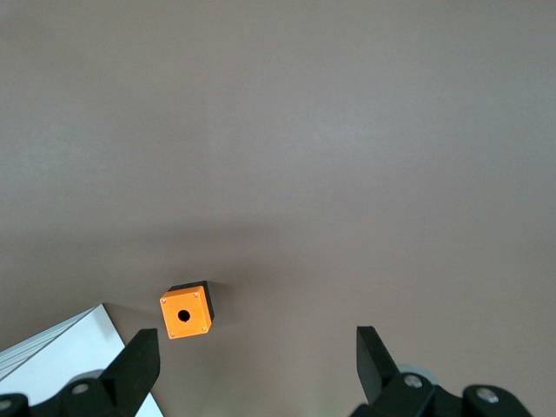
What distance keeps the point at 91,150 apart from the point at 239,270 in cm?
35.4

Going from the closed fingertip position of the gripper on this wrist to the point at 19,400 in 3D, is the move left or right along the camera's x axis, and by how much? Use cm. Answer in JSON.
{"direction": "left", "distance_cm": 6.4}

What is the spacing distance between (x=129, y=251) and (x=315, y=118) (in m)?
0.431

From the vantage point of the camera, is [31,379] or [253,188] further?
[253,188]

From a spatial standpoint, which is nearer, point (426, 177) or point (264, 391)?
point (426, 177)

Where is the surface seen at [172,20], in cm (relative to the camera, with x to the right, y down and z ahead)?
(-19.0, -33.5, 59.0)

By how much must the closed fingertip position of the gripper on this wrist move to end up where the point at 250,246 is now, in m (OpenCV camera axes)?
(-0.045, 0.009, 0.474)

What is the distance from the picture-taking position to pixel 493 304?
647mm

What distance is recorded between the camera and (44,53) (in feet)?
1.963

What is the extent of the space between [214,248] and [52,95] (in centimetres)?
40.5

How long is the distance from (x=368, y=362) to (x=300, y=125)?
0.526 m

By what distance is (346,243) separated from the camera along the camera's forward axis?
2.084 feet

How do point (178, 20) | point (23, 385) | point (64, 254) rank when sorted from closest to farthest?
point (23, 385) < point (178, 20) < point (64, 254)

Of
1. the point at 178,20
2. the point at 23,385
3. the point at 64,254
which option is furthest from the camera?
the point at 64,254

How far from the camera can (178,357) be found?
664 mm

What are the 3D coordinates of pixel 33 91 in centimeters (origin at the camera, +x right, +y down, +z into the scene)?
(-44.9, -21.5, 60.6)

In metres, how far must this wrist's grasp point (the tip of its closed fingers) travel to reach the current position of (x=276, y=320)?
0.514

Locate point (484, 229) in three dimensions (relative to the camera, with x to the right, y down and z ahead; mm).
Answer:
(386, 38, 630)

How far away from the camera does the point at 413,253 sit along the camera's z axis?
0.637m

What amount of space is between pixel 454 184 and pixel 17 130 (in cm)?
81.4

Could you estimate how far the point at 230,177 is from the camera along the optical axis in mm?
622

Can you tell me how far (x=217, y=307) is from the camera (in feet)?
2.139

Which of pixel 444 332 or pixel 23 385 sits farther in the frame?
pixel 444 332

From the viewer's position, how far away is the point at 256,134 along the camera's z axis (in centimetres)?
61.3

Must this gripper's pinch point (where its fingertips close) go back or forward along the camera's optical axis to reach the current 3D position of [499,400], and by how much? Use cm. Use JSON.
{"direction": "back", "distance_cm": 7.2}

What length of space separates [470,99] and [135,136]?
0.612 m

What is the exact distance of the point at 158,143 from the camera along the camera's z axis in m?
0.616
